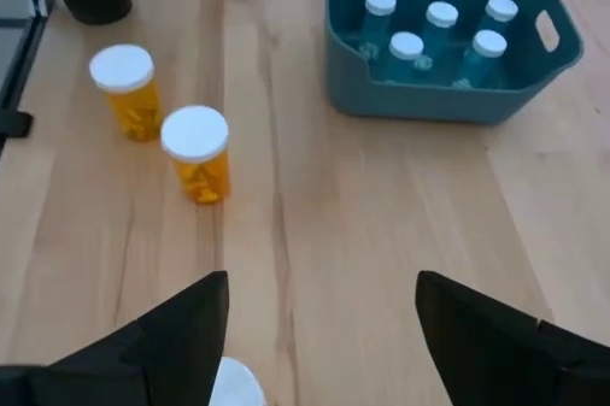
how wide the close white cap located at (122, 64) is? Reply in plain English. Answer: Looks like 4.6cm.
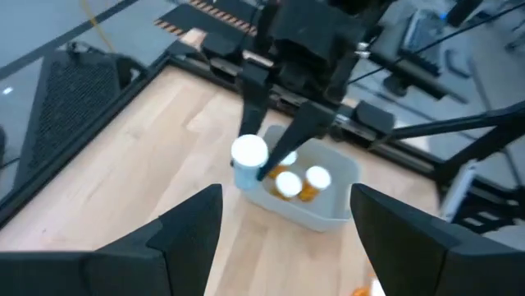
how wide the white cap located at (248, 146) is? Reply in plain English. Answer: Looks like 2.7cm.
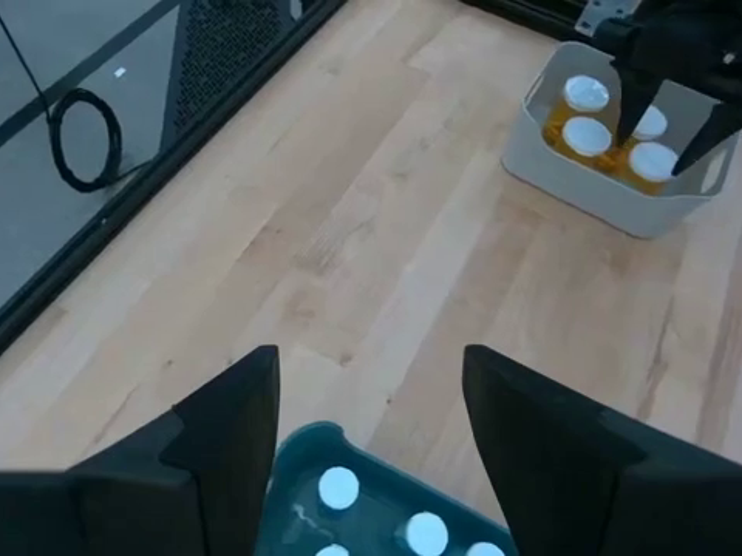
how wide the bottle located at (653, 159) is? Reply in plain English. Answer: Looks like 4.1cm.
